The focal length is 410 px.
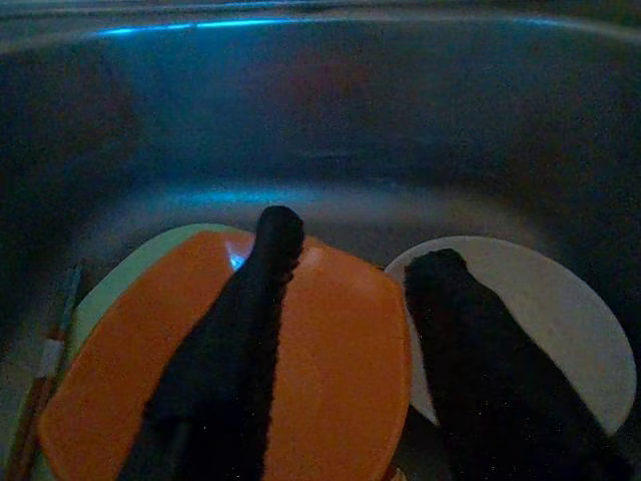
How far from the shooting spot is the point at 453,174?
345 mm

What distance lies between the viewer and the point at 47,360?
0.918ft

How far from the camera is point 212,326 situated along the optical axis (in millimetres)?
65

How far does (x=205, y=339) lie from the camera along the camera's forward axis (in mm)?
64

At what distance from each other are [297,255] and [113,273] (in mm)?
285

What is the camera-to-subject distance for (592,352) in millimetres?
250

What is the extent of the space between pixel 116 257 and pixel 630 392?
382 mm

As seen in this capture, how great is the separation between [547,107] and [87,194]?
1.198ft

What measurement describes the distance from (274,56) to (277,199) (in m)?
0.12

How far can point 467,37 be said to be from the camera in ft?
0.93

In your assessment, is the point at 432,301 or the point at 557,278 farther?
the point at 557,278

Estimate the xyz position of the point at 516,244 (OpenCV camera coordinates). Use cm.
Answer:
(16.1, 0.6, 32.9)

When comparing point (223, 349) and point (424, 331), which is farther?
point (424, 331)

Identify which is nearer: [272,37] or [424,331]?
[424,331]

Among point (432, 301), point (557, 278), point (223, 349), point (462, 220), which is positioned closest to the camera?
point (223, 349)

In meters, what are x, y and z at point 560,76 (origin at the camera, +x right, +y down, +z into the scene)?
(0.164, -0.109, 0.272)

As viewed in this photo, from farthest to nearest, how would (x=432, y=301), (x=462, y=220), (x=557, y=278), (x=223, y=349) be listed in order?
(x=462, y=220) → (x=557, y=278) → (x=432, y=301) → (x=223, y=349)

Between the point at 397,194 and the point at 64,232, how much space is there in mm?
283

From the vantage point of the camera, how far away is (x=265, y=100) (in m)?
0.32

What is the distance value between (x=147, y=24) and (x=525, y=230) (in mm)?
333

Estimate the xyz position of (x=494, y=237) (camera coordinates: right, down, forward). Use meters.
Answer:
(0.146, 0.001, 0.336)

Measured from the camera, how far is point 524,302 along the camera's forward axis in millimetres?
278

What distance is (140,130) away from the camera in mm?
332
